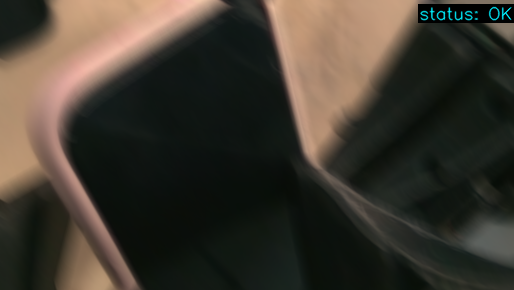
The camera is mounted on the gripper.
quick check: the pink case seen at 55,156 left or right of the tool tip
Left

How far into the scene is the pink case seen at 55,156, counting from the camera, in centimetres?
9.5 centimeters

